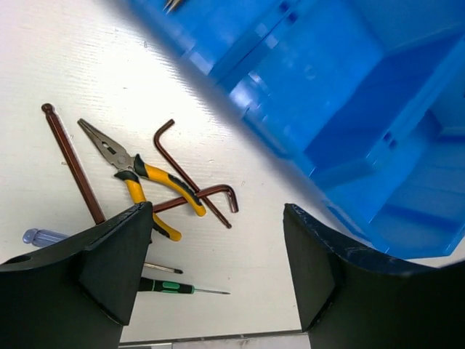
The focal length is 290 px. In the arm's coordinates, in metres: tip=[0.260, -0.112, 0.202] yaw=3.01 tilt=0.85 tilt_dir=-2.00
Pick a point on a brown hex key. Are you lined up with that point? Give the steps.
Brown hex key: pixel (165, 154)
Going straight down, the gripper lands at: (174, 181)
Offset right in the picture ≈ -0.008 m
Offset up in the picture ≈ 0.028 m
Picture right, in the arm's axes = (cos(yaw), sin(yaw)) = (cos(3.01), sin(3.01)) = (-0.991, 0.131)
Picture up, in the arm's axes = (-sin(yaw), cos(yaw)) = (-0.131, -0.991)
Move = offset right · picture right + offset up · picture up = -0.008 · (-0.991, 0.131) + 0.028 · (-0.131, -0.991) = (0.004, -0.029) m
Target = tip + move = (0.260, -0.112) + (0.004, -0.029) = (0.264, -0.141) m
Distance to move = √(0.004² + (-0.029)²) = 0.029 m
Lined up (within 0.02 m)? 0.029 ≥ 0.02, so no
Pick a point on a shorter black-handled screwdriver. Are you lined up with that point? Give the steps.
Shorter black-handled screwdriver: pixel (147, 283)
Going straight down, the gripper lands at: (174, 181)
Offset right in the picture ≈ -0.032 m
Offset up in the picture ≈ -0.120 m
Picture right, in the arm's axes = (cos(yaw), sin(yaw)) = (cos(3.01), sin(3.01)) = (-0.991, 0.131)
Picture up, in the arm's axes = (-sin(yaw), cos(yaw)) = (-0.131, -0.991)
Move = offset right · picture right + offset up · picture up = -0.032 · (-0.991, 0.131) + (-0.120) · (-0.131, -0.991) = (0.047, 0.115) m
Target = tip + move = (0.260, -0.112) + (0.047, 0.115) = (0.307, 0.003) m
Distance to move = √(0.047² + 0.115²) = 0.124 m
Lined up (within 0.02 m)? 0.124 ≥ 0.02, so no
